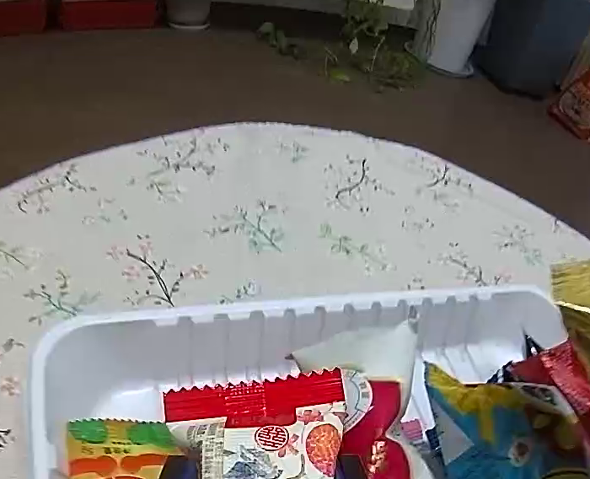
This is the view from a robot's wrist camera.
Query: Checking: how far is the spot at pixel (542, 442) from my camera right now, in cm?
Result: 15.3 centimetres
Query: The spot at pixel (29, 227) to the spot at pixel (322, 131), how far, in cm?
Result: 22.1 centimetres
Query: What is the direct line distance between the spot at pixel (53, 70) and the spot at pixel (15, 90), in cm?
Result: 15.8 centimetres
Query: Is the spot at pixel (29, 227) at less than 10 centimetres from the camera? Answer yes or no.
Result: no
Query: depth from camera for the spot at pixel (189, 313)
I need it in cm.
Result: 21.2 centimetres
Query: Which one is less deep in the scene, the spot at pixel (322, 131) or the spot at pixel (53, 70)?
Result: the spot at pixel (322, 131)
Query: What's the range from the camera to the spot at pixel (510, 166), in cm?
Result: 153.0 centimetres
